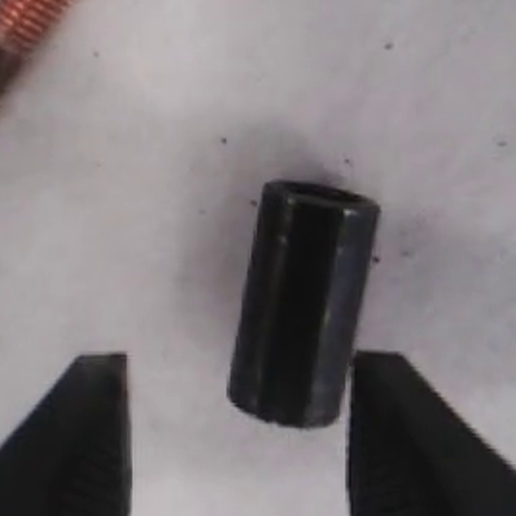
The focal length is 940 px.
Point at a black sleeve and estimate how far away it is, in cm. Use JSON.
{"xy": [304, 304], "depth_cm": 13.1}
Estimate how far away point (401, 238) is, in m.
0.144
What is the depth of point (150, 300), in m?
0.149
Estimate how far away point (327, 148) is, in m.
0.144
